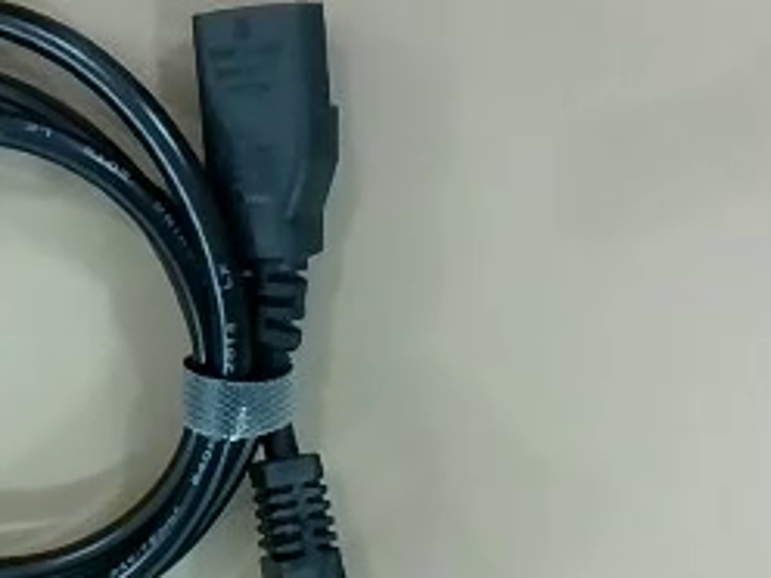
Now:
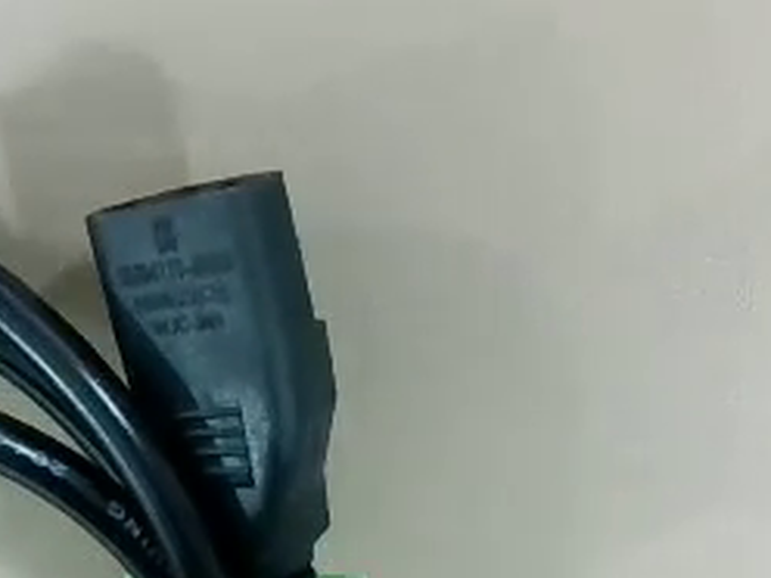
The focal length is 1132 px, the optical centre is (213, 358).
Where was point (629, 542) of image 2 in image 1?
[551, 309]
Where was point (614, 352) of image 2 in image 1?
[530, 153]
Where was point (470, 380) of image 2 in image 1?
[422, 172]
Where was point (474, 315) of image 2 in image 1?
[423, 121]
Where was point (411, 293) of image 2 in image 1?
[377, 104]
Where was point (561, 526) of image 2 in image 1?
[496, 294]
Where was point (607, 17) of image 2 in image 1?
out of view
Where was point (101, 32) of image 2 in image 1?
out of view
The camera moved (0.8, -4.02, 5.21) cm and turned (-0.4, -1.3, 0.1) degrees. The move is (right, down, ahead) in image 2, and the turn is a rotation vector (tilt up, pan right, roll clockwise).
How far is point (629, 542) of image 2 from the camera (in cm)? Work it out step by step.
Match in image 1: (551, 309)
Lens distortion: too large to triangulate
Depth by eye ≈ 16.8 cm
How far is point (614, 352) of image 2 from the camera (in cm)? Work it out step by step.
Match in image 1: (530, 153)
Lens distortion: too large to triangulate
Depth by eye ≈ 15.6 cm
